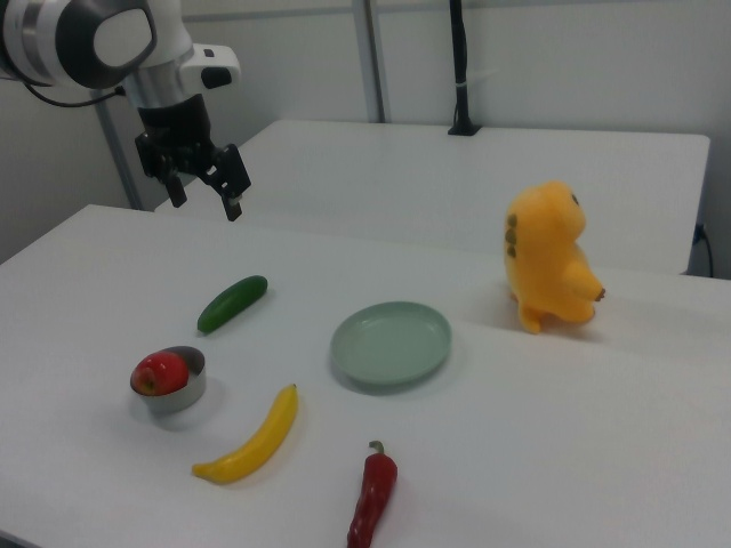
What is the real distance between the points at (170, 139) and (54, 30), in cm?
19.3
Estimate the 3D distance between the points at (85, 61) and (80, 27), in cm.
2.9
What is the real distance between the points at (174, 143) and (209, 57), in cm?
10.6
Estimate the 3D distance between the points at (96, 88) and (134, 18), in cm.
7.6
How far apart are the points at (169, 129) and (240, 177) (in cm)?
10.2
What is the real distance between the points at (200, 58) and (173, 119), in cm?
7.4
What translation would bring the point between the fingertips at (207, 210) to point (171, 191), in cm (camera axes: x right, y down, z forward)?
-4.5, -2.5, -0.4
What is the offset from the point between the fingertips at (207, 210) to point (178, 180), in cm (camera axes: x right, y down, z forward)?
-3.8, -3.9, 0.3
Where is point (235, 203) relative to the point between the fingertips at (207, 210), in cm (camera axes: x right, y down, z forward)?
4.5, -0.5, -4.2
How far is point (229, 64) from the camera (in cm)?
77.2
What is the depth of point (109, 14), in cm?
64.3
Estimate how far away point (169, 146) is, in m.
0.805
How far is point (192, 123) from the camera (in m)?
0.798
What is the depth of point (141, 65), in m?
0.734
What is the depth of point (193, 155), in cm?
83.4
